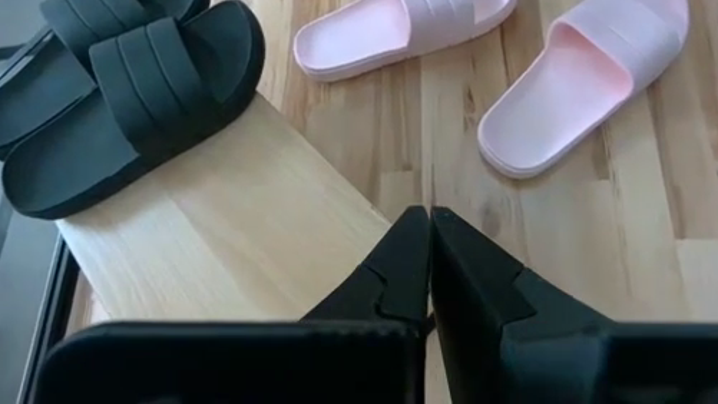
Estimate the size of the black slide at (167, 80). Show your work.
Physical span ≈ 24.3 cm
Endpoints: (3, 180), (258, 26)
Span in pixels = √((258 − 3)² + (180 − 26)²) = 298 px
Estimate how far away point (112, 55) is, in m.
0.346
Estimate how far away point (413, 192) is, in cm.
47.0
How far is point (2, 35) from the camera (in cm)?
215.4
